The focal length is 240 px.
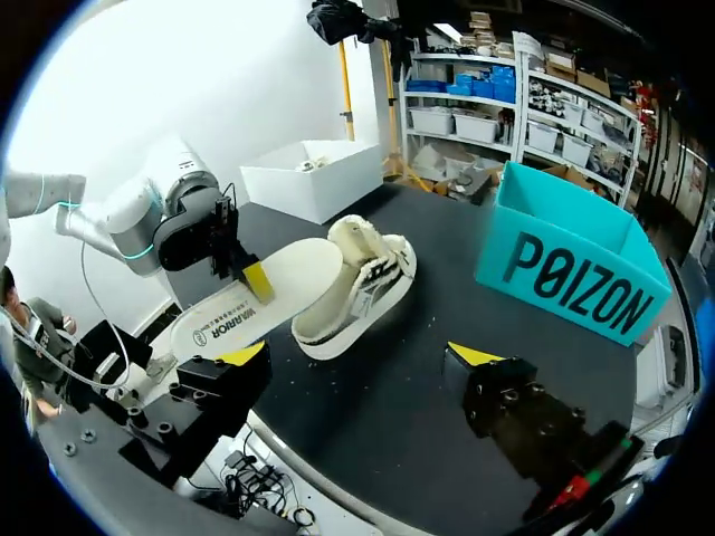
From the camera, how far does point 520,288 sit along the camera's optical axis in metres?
0.327

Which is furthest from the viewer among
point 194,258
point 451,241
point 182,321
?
point 451,241

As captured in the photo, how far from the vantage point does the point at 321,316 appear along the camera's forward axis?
32.0 cm

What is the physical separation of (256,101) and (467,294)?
1770mm

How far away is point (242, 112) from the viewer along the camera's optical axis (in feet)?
4.062

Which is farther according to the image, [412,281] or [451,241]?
[451,241]

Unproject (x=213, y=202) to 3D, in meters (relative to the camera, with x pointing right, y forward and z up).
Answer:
(-0.178, 0.245, 0.077)

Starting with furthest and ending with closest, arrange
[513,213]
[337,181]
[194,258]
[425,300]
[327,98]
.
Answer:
[327,98] → [337,181] → [425,300] → [513,213] → [194,258]

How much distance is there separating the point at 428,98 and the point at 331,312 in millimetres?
2842

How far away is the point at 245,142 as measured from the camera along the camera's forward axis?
4.497 feet

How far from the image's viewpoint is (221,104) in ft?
3.585

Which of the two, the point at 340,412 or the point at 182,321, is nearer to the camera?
the point at 182,321

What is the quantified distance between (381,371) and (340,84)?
91.65 inches

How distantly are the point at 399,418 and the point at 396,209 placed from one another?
19.63 inches

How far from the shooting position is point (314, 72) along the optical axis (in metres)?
1.468

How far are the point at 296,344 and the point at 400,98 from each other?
2.559 meters

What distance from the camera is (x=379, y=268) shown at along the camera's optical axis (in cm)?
31.7

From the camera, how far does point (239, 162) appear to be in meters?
1.411

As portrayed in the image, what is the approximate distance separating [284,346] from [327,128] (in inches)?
80.61

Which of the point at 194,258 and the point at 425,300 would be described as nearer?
the point at 194,258

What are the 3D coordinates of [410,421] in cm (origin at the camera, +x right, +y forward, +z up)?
(6.3, 23.3, -18.8)

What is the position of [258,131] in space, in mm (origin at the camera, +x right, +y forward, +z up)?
(-721, 1405, 975)

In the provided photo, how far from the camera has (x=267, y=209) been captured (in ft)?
2.274
